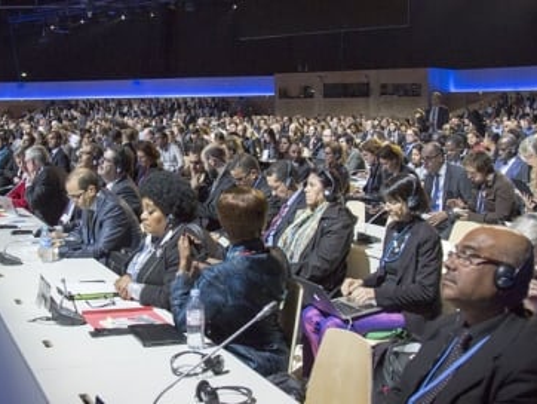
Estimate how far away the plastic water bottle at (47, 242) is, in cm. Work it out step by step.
Edges: (47, 226), (47, 262)
Real size across the line of sight ≈ 20.2 cm
Apparent size = 262 − 226 = 36 px
Focal length ≈ 940 px
Depth = focal length × real size / apparent size = 940 × 20.2 / 36 = 527.4 cm
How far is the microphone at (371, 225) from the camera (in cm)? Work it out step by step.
Edges: (365, 210), (365, 244)
Real size across the line of sight ≈ 20.8 cm
Apparent size = 244 − 210 = 34 px
Depth = focal length × real size / apparent size = 940 × 20.8 / 34 = 575.1 cm
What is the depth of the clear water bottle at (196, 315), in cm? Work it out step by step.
Edges: (192, 288), (196, 350)
Real size across the line of sight ≈ 21.1 cm
Apparent size = √((196 − 192)² + (350 − 288)²) = 62 px
Depth = focal length × real size / apparent size = 940 × 21.1 / 62 = 319.9 cm
